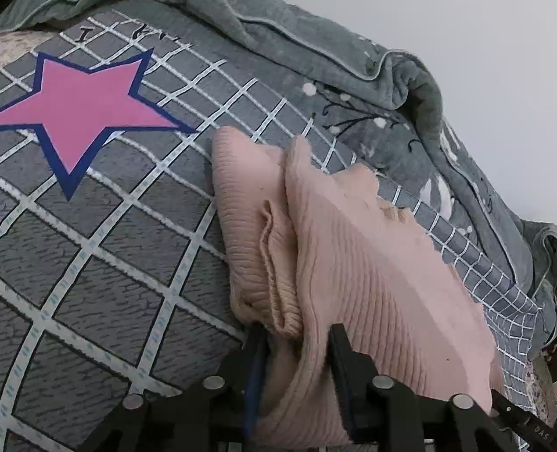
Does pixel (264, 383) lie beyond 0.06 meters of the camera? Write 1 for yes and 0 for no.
1
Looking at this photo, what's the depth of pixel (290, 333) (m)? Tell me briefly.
I'd say 0.100 meters.
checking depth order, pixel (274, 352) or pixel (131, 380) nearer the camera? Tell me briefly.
Pixel (131, 380), I think.
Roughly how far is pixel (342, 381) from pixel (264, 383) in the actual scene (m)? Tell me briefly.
I'd say 0.031 meters.
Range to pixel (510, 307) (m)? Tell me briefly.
I'd say 0.409 meters.
